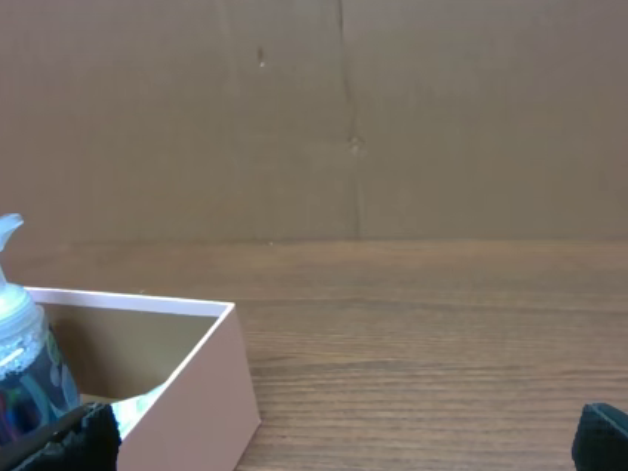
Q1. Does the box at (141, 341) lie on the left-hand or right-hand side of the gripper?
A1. Left, that's it.

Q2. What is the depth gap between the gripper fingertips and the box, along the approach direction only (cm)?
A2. That'd be 22.1 centimetres.

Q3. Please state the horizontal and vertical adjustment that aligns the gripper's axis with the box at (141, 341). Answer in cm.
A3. The gripper should go 14.7 centimetres left and 13.2 centimetres down.

